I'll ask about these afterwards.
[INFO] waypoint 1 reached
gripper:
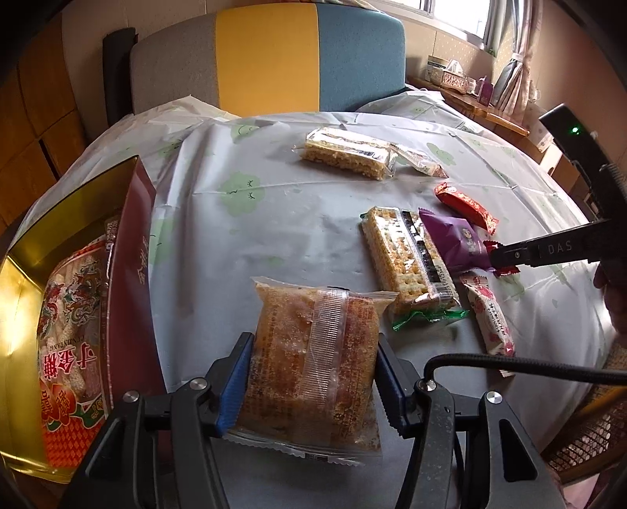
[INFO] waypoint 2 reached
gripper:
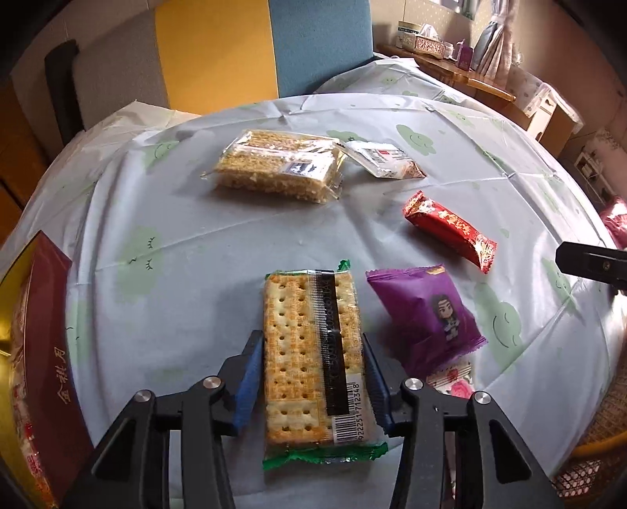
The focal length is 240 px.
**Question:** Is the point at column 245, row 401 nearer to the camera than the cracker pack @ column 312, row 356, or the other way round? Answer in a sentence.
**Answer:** Of the two, the cracker pack @ column 312, row 356 and the point at column 245, row 401, the one nearest the camera is the point at column 245, row 401.

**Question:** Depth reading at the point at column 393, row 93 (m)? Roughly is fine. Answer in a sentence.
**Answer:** From the lens, the point at column 393, row 93 is about 0.52 m away.

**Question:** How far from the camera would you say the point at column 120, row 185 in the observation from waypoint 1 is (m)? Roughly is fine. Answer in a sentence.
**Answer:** The distance from the camera to the point at column 120, row 185 in the observation from waypoint 1 is 0.19 m.

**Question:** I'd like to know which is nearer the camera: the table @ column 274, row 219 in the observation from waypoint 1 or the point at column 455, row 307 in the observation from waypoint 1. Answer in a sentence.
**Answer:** From the camera's viewpoint, the closer of the table @ column 274, row 219 in the observation from waypoint 1 and the point at column 455, row 307 in the observation from waypoint 1 is the point at column 455, row 307 in the observation from waypoint 1.

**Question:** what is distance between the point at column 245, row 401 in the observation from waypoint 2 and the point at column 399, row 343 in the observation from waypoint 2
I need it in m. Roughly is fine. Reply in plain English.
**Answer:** Straight-line distance, the point at column 245, row 401 in the observation from waypoint 2 to the point at column 399, row 343 in the observation from waypoint 2: 0.09 m.

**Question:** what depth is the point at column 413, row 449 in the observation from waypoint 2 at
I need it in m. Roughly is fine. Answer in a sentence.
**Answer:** Along the camera's viewing axis, the point at column 413, row 449 in the observation from waypoint 2 is 0.05 m out.

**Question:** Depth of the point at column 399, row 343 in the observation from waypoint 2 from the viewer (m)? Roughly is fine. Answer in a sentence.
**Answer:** Along the camera's viewing axis, the point at column 399, row 343 in the observation from waypoint 2 is 0.13 m out.

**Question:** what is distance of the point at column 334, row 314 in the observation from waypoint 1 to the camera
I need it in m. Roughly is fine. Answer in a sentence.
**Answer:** Measured from the camera, the point at column 334, row 314 in the observation from waypoint 1 is 0.11 m away.

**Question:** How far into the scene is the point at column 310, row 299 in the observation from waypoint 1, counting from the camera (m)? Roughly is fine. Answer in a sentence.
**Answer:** The camera is separated from the point at column 310, row 299 in the observation from waypoint 1 by 0.11 m.

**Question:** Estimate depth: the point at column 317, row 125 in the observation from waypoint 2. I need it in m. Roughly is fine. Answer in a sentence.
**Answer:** The scene depth at the point at column 317, row 125 in the observation from waypoint 2 is 0.24 m.

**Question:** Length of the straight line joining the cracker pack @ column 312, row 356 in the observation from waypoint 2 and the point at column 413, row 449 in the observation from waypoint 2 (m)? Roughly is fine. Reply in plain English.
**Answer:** Straight-line distance, the cracker pack @ column 312, row 356 in the observation from waypoint 2 to the point at column 413, row 449 in the observation from waypoint 2: 0.06 m.

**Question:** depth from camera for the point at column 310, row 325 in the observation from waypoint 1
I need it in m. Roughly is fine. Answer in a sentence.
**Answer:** Seen from the camera, the point at column 310, row 325 in the observation from waypoint 1 lies at a depth of 0.11 m.

